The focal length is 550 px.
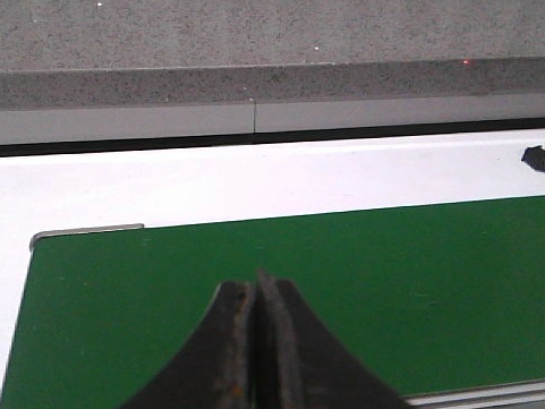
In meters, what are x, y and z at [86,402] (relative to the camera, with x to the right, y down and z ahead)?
(-0.101, 0.108, 0.304)

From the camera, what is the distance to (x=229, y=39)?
0.573 metres

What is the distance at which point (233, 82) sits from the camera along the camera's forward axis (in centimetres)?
54.4

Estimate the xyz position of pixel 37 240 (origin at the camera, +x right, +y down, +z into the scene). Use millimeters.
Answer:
(-166, 26, 389)

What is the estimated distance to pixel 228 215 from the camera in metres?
0.518

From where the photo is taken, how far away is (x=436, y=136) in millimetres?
623

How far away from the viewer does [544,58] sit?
1.870 feet

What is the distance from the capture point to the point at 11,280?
0.448m

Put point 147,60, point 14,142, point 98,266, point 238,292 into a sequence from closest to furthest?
point 238,292 < point 98,266 < point 147,60 < point 14,142

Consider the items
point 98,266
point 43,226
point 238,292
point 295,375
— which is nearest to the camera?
point 295,375

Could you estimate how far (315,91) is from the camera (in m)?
0.564

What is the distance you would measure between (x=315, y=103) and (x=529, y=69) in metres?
0.219

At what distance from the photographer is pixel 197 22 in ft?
1.970

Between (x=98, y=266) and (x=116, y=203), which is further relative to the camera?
(x=116, y=203)

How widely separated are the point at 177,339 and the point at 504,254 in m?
0.233

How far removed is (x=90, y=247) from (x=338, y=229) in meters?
0.178

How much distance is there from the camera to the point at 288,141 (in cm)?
61.0

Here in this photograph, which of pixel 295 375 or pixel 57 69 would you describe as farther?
pixel 57 69

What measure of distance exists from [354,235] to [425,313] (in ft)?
0.254

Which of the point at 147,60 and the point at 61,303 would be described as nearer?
the point at 61,303

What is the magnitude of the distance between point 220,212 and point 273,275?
0.160m

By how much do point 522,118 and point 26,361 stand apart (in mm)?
566

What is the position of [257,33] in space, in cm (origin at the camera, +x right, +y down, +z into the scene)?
(-1.6, -18.1, 58.5)
